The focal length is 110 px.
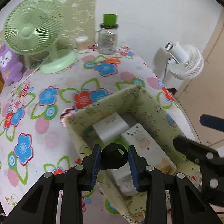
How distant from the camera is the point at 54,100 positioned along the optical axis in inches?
11.36

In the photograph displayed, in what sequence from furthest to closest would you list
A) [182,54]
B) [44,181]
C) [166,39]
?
1. [166,39]
2. [182,54]
3. [44,181]

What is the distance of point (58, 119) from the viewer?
25.7cm

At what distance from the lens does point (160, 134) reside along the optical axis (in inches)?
7.39

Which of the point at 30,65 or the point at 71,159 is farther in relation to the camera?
the point at 30,65

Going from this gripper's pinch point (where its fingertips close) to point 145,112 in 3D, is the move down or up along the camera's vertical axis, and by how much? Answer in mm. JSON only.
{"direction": "up", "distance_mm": 44}

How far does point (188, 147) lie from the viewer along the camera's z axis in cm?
7.8

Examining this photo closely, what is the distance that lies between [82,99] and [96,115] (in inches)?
4.98

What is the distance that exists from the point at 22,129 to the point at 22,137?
28 millimetres

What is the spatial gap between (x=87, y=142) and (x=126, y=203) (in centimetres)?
15.0

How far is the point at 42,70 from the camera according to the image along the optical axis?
0.35 m

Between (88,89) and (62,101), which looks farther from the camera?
(88,89)

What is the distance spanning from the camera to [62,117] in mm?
262

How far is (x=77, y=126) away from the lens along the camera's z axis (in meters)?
0.18

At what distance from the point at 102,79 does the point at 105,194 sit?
1.034ft

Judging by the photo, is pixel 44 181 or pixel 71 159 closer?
pixel 44 181

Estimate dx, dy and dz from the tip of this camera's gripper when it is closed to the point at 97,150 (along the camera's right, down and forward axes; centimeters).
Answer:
(-1.6, -0.5, -2.3)

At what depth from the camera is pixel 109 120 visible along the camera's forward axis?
20.2 cm

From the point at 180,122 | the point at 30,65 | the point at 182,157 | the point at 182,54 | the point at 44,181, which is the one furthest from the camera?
the point at 182,54

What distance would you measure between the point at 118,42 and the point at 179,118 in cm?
49.3

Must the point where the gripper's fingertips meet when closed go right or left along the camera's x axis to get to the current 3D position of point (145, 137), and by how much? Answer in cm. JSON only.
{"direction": "right", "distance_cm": 6.0}

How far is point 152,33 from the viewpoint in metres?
0.50

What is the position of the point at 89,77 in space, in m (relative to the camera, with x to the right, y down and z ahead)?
(-0.076, -0.116, 0.339)

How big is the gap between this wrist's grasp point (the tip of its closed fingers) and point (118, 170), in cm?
7.2

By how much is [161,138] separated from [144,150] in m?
0.05

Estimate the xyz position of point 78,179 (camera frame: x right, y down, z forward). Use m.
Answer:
(-0.025, 0.050, 0.064)

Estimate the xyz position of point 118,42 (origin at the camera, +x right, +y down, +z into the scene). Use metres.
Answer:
(0.035, -0.388, 0.499)
